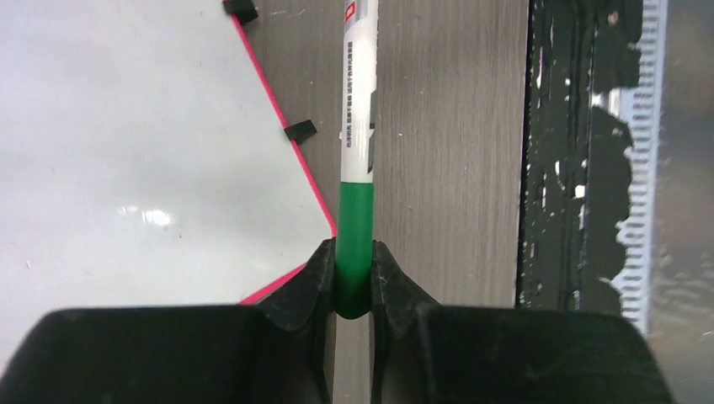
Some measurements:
Judging from the image, how far is pixel x=695, y=306 from pixel x=653, y=368? Give it in cm.
47.3
Give me the range from the camera to pixel x=167, y=237. Give it in cm.
28.1
how far is it pixel x=498, y=241 to pixel x=212, y=193
Give it in cm.
29.0
Guess how far pixel x=679, y=288 is from the lens. Give it in cm.
36.9
